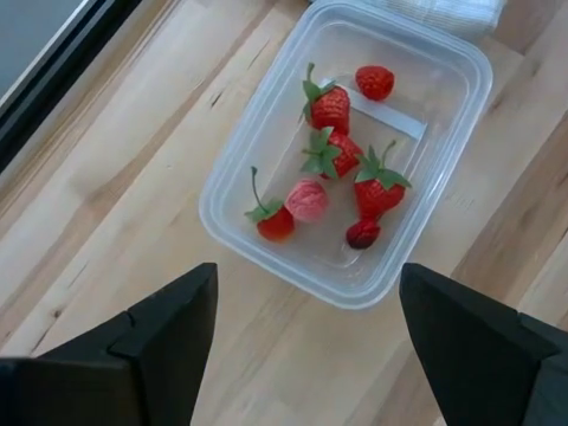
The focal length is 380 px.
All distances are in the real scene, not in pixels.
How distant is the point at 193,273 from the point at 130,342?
0.036 m

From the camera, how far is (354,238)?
25.1 centimetres

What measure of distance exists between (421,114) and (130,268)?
0.239 m

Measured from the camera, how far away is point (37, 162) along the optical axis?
0.300 metres

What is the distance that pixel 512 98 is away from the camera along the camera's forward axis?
27.3cm

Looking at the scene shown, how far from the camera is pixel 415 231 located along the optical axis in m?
0.210

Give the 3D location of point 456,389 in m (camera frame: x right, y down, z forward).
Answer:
(0.036, 0.037, 0.080)

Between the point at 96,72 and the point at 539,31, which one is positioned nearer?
the point at 539,31

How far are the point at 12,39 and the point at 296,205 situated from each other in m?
1.566

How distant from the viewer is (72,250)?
0.935ft

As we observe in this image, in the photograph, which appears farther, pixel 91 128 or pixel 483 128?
pixel 91 128

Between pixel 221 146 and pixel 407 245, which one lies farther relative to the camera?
pixel 221 146

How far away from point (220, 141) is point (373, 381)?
0.199 meters

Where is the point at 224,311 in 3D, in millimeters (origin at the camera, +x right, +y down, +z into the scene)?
(-42, 69, 266)

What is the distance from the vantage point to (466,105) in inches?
8.84

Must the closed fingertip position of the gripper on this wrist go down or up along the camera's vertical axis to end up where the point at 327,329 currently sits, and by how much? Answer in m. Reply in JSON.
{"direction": "down", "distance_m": 0.058}

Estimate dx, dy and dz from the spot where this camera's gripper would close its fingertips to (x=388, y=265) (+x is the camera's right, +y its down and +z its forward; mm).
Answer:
(48, 9, 102)

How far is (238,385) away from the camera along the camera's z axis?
0.257 meters

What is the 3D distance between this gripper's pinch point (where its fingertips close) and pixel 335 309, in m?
0.159

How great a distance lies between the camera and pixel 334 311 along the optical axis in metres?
0.259

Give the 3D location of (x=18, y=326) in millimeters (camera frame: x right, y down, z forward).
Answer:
(-196, 84, 279)

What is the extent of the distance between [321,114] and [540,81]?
16.2cm

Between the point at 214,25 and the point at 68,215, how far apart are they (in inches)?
7.41

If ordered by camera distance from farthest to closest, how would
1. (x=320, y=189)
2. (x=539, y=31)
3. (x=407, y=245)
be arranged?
(x=539, y=31) > (x=320, y=189) > (x=407, y=245)

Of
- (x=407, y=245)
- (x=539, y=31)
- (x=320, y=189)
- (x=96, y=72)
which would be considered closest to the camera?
(x=407, y=245)

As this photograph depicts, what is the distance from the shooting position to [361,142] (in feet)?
0.909

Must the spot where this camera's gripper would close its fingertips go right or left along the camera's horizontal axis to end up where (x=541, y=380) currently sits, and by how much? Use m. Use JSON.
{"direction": "right", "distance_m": 0.030}
